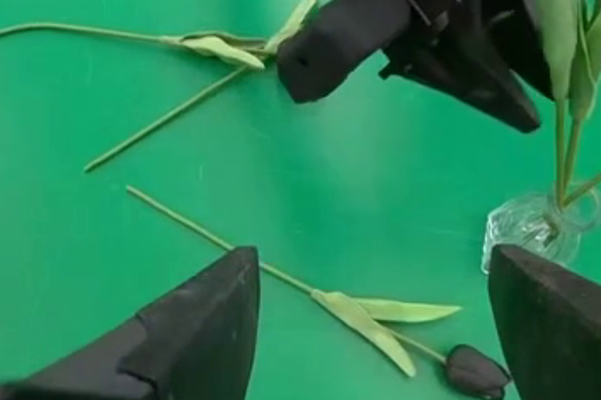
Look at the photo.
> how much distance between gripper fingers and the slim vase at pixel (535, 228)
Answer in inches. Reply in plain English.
Straight-line range from the fingertips to the slim vase at pixel (535, 228): 12.9 inches.
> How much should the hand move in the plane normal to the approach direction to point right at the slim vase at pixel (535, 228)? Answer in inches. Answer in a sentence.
Aligning the claw with the slim vase at pixel (535, 228) in the tool frame takes 5.8 inches right and 4.5 inches down.
